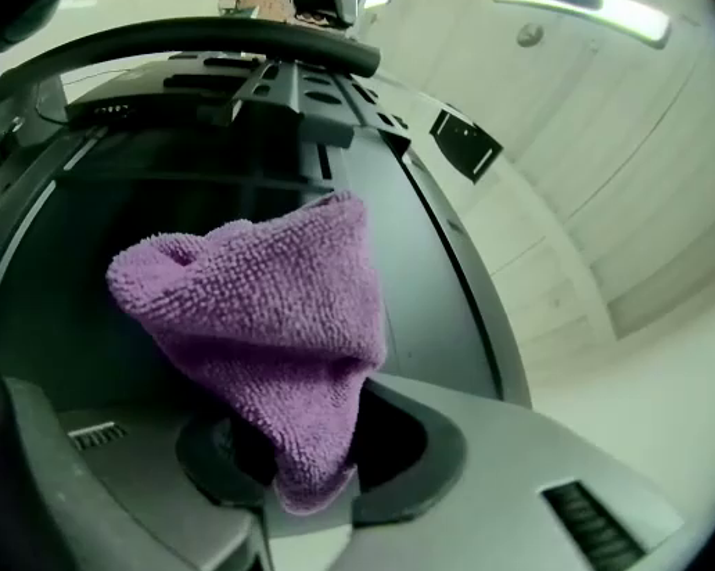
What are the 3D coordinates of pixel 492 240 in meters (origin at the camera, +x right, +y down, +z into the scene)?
(1.066, -0.328, 1.500)

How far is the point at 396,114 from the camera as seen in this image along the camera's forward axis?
2.31 metres

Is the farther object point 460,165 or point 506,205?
point 506,205

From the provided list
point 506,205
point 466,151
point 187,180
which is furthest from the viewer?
point 506,205

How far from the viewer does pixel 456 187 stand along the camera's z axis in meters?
1.74

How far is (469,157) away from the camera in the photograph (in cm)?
44.6

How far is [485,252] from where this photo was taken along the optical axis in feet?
5.14

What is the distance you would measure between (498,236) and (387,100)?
8.614 feet

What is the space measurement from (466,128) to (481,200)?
53.67 inches

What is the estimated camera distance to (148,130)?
0.15 m

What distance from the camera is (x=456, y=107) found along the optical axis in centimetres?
151.5

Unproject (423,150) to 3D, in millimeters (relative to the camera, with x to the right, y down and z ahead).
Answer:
(776, -1474, 2027)

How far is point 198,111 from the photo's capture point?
17.4 centimetres

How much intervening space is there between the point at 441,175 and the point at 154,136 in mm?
2234

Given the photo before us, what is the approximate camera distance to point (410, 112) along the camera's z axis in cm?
208.3

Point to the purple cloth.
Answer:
(258,318)

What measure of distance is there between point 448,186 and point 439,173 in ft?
0.60
